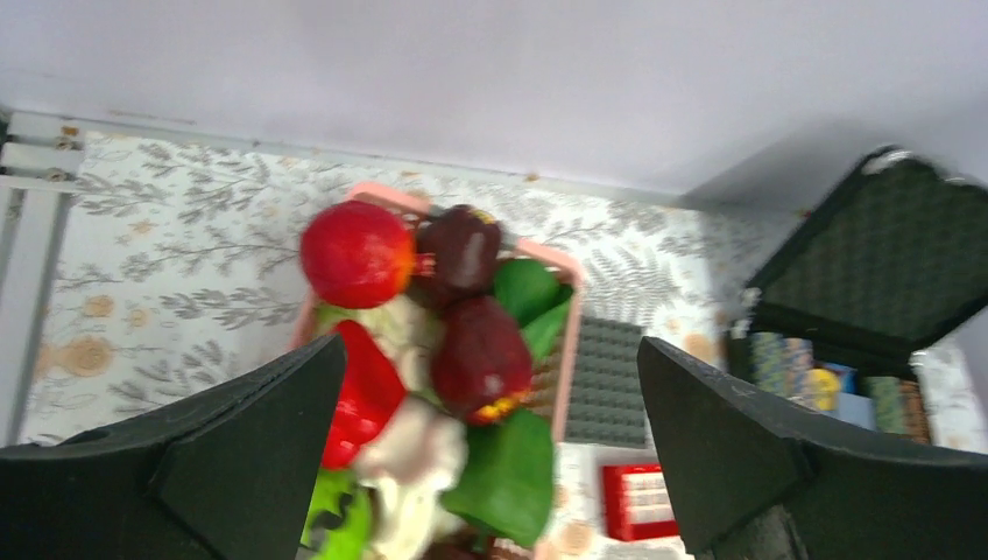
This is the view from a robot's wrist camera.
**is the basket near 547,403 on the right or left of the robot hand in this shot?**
right

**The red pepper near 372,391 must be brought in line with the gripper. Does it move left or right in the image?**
right

